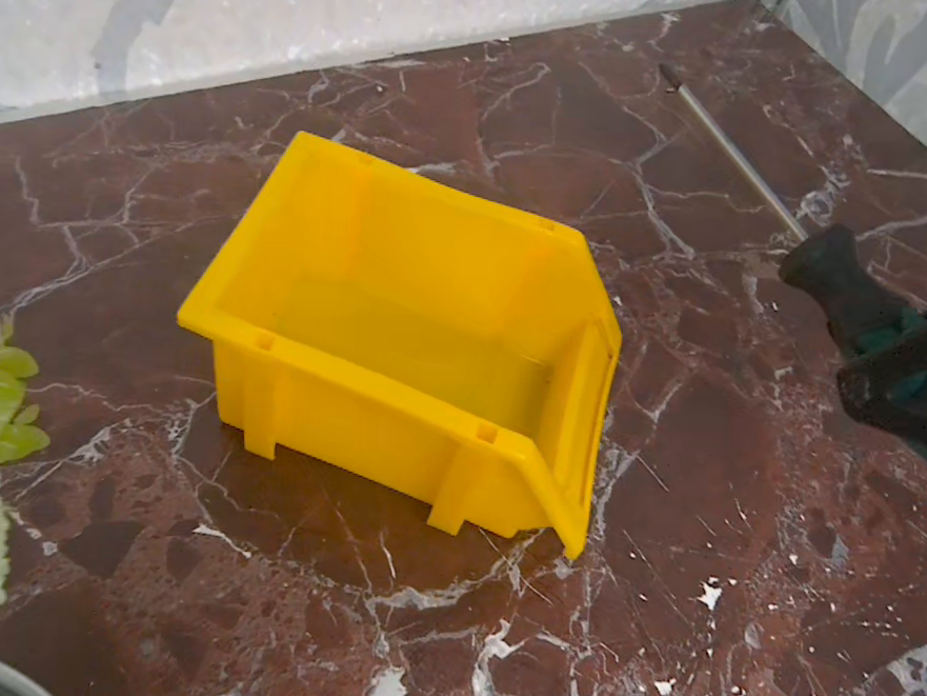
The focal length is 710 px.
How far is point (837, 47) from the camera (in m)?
0.66
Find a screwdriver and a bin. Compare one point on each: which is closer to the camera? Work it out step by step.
Screwdriver: at (838, 285), depth ≈ 21.6 cm
Bin: at (405, 343), depth ≈ 37.1 cm
Depths: 21.6 < 37.1
Closer to the camera: screwdriver
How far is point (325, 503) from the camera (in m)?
0.32
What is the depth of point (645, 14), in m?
0.60
